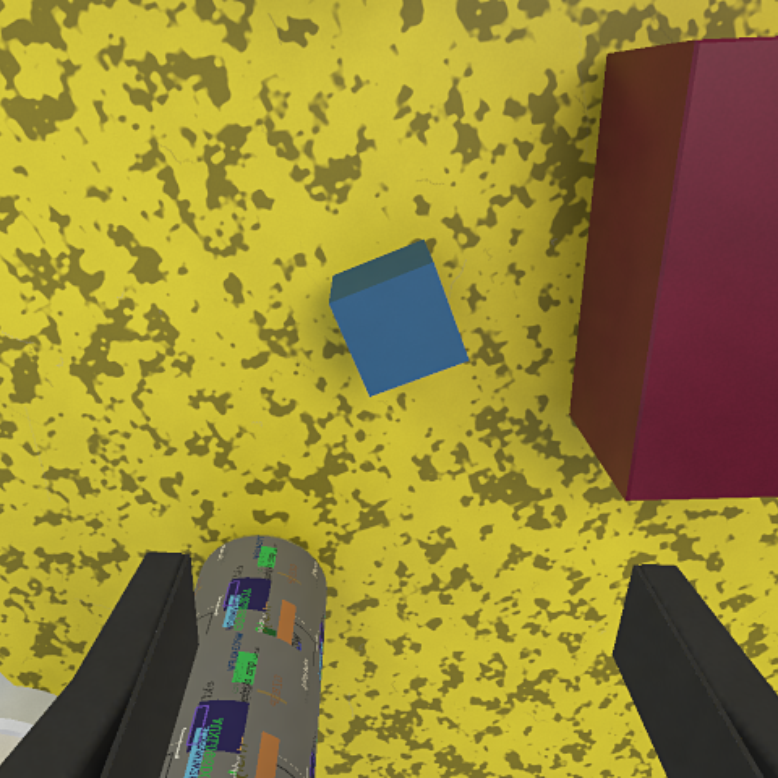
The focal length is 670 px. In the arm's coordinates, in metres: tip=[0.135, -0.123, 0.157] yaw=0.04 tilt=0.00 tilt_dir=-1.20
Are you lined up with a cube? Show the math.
Cube: pixel (396, 318)
Going straight down, the gripper lands at: (386, 369)
Gap right in the picture ≈ 0.003 m
Gap up in the picture ≈ 0.017 m
Picture right, in the arm's axes = (cos(yaw), sin(yaw)) = (cos(0.04), sin(0.04)) = (0.999, 0.040)
Picture up, in the arm's axes = (-sin(yaw), cos(yaw)) = (-0.040, 0.999)
Move = gap right × picture right + gap up × picture up = 0.003 × (0.999, 0.040) + 0.017 × (-0.040, 0.999) = (0.002, 0.017) m
Target = tip + move = (0.135, -0.123) + (0.002, 0.017) = (0.137, -0.106) m
Distance to move = √(0.002² + 0.017²) = 0.017 m
Lined up (within 0.02 m)? 0.017 < 0.02, so yes
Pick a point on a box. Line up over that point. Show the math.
Box: pixel (730, 271)
Going straight down, the gripper lands at: (386, 369)
Gap right in the picture ≈ 0.084 m
Gap up in the picture ≈ 0.039 m
Picture right, in the arm's axes = (cos(yaw), sin(yaw)) = (cos(0.04), sin(0.04)) = (0.999, 0.040)
Picture up, in the arm's axes = (-sin(yaw), cos(yaw)) = (-0.040, 0.999)
Move = gap right × picture right + gap up × picture up = 0.084 × (0.999, 0.040) + 0.039 × (-0.040, 0.999) = (0.082, 0.042) m
Target = tip + move = (0.135, -0.123) + (0.082, 0.042) = (0.217, -0.081) m
Distance to move = √(0.082² + 0.042²) = 0.092 m
Lined up before the move (within 0.02 m)? 0.092 ≥ 0.02, so no
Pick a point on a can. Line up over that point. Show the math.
Can: pixel (253, 665)
Going straight down, the gripper lands at: (386, 369)
Gap right in the picture ≈ -0.039 m
Gap up in the picture ≈ -0.084 m
Picture right, in the arm's axes = (cos(yaw), sin(yaw)) = (cos(0.04), sin(0.04)) = (0.999, 0.040)
Picture up, in the arm's axes = (-sin(yaw), cos(yaw)) = (-0.040, 0.999)
Move = gap right × picture right + gap up × picture up = -0.039 × (0.999, 0.040) + (-0.084) × (-0.040, 0.999) = (-0.036, -0.085) m
Target = tip + move = (0.135, -0.123) + (-0.036, -0.085) = (0.099, -0.208) m
Distance to move = √((-0.036)² + (-0.085)²) = 0.092 m
Lined up before the move (within 0.02 m)? 0.092 ≥ 0.02, so no
